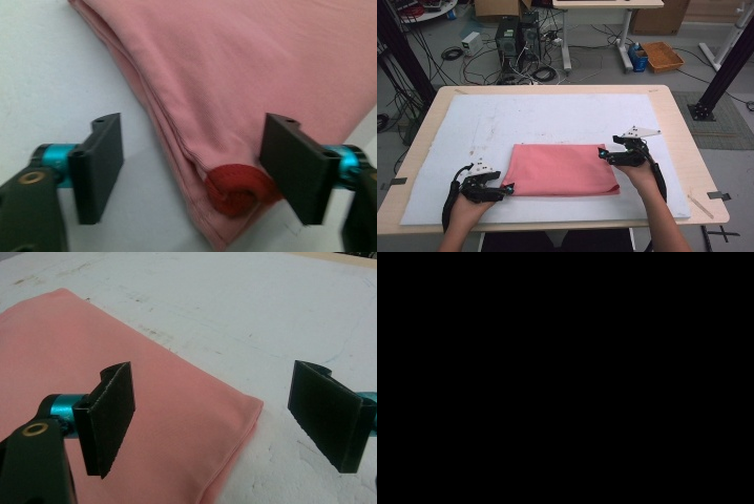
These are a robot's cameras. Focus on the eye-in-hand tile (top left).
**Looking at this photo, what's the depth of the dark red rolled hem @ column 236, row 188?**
8.0 cm

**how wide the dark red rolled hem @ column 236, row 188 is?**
2.3 cm

